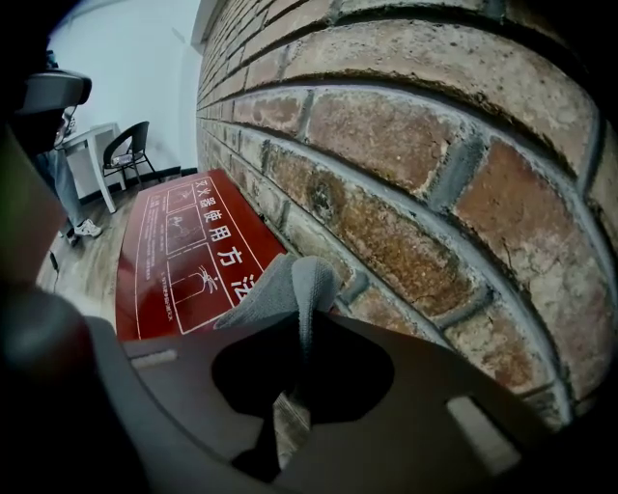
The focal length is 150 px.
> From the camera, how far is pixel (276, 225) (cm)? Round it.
About 20 cm from the camera.
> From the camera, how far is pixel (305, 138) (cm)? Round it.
About 11 cm from the camera.
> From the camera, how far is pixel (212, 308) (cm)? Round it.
About 10 cm from the camera.
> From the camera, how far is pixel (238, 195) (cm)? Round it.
About 21 cm from the camera.
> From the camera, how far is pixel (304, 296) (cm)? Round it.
About 10 cm from the camera.
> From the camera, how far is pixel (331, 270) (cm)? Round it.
About 12 cm from the camera.
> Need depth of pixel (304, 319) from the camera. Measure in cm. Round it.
Approximately 9 cm.
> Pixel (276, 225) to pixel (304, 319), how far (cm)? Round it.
14 cm
